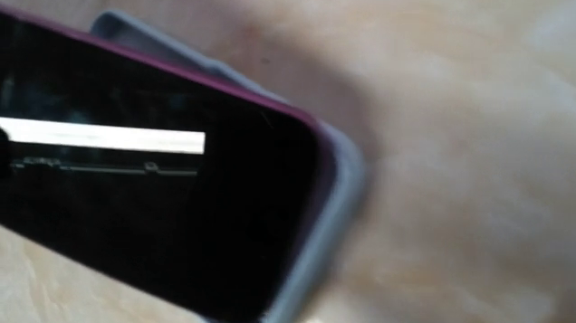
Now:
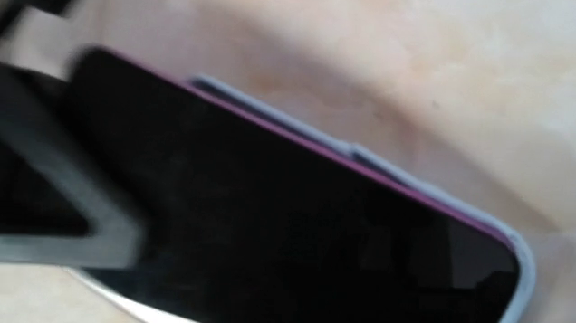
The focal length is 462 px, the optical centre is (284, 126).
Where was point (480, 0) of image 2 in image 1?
out of view
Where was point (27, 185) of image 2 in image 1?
out of view
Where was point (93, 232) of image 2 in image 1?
out of view
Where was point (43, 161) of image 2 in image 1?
out of view
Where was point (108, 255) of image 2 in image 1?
out of view
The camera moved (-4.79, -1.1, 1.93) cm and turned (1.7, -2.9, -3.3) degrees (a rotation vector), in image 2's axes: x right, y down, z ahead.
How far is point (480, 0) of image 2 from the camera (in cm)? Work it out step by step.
Same point in image 1: out of view, so can't triangulate
Depth ≈ 13.7 cm
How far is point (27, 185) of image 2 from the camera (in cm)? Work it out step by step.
Same point in image 1: out of view, so can't triangulate
Depth ≈ 13.3 cm
